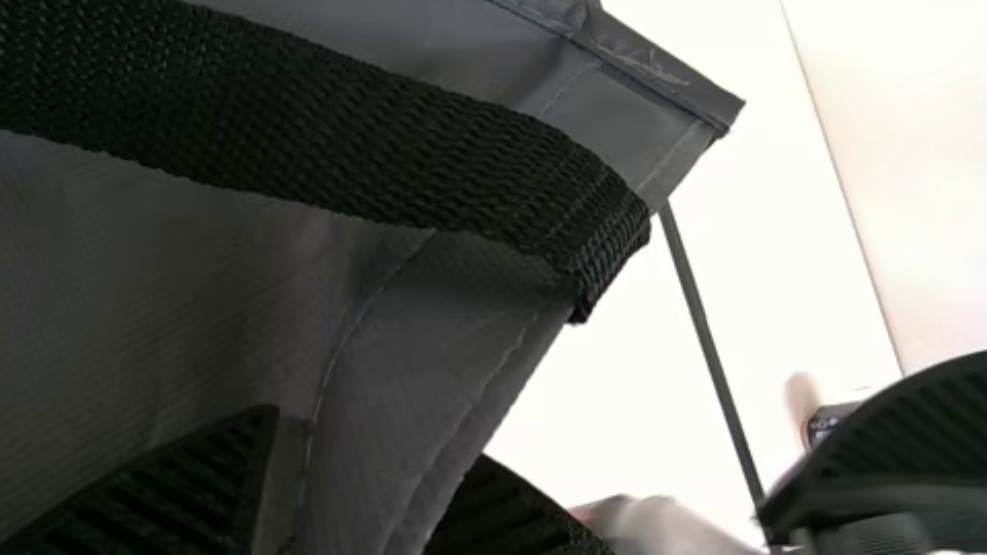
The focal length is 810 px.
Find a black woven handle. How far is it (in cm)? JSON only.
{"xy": [194, 95], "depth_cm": 13.1}
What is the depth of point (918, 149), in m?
0.68
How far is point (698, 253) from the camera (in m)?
0.56
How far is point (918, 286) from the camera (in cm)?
69.8
